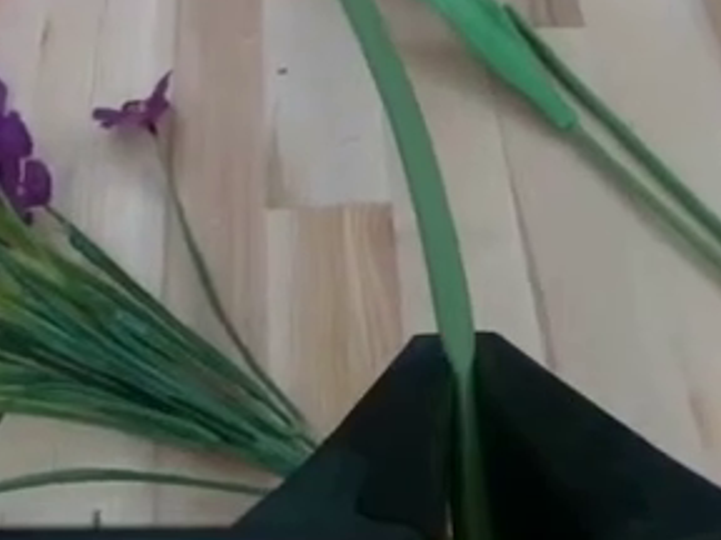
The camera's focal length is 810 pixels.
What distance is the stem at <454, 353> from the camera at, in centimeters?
9.8 centimeters
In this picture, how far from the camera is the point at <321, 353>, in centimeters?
26.1 centimeters
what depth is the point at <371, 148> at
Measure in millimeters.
297 millimeters
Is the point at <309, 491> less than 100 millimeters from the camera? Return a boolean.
True
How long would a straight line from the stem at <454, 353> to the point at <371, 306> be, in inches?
6.7 inches
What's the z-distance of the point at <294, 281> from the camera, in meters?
0.273 meters
